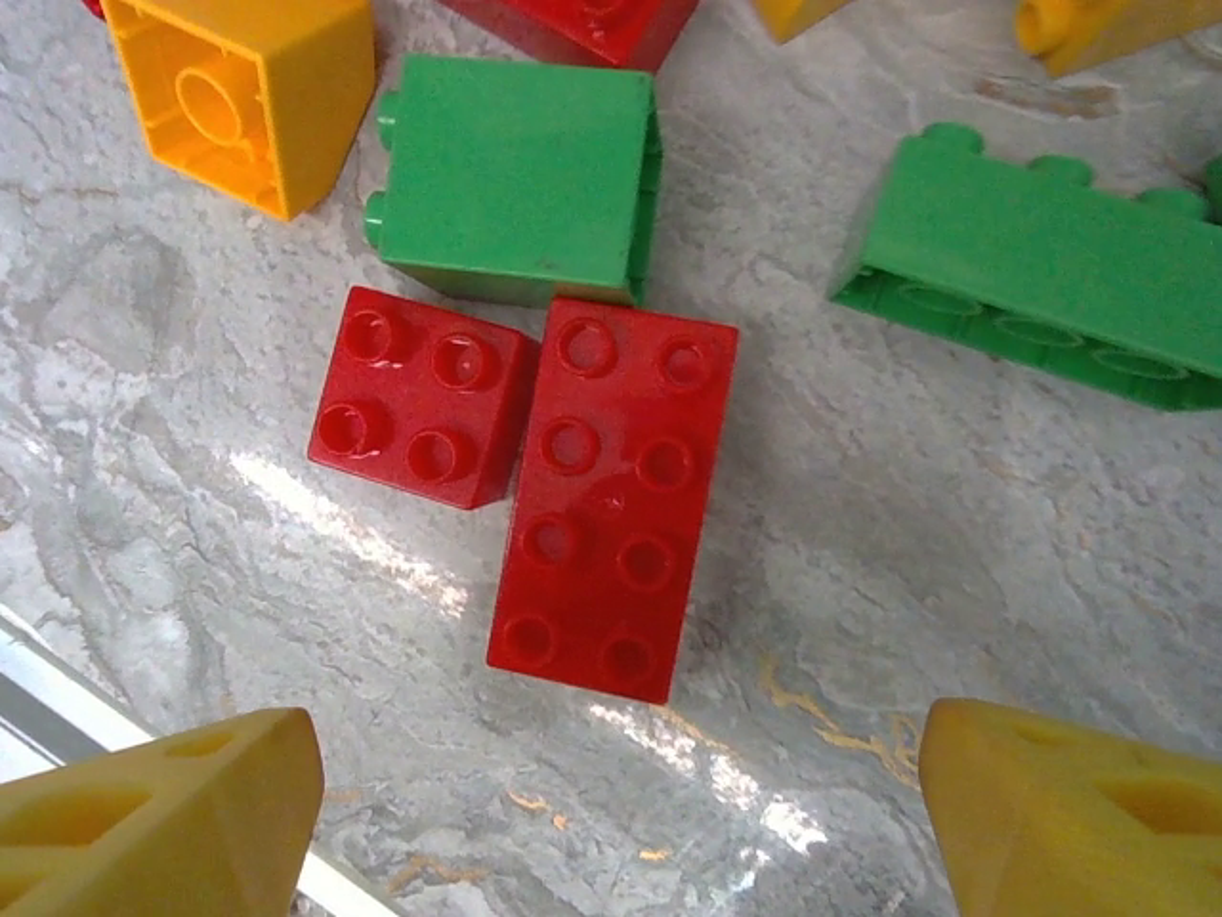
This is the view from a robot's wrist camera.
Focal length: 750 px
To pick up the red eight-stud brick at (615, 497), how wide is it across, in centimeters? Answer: 3.1 centimeters
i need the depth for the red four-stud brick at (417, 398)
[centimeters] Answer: 12.6 centimeters
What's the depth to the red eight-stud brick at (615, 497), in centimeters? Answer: 12.2 centimeters
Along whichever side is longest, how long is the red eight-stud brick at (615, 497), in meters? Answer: 0.062 meters
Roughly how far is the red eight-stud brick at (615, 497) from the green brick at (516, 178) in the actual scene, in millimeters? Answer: 51 millimeters
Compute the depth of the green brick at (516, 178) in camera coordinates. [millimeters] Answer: 110 millimeters
